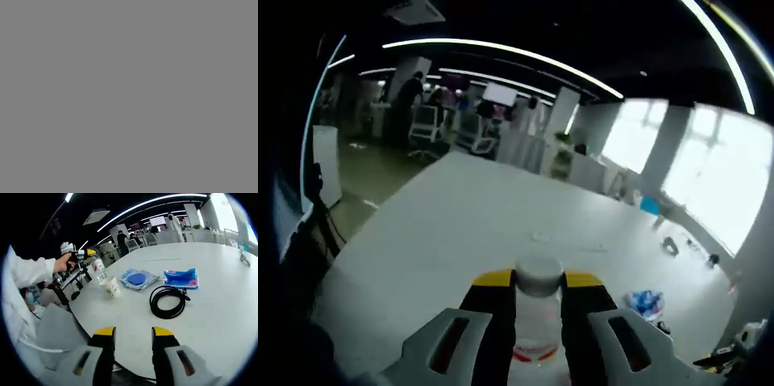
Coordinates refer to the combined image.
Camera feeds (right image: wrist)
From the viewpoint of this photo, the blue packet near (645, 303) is 0.32 meters away.
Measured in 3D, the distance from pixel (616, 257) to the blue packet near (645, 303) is 0.22 meters.
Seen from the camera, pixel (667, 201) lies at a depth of 2.04 meters.
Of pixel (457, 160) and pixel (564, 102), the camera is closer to pixel (457, 160).
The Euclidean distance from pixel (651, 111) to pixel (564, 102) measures 3.00 meters.
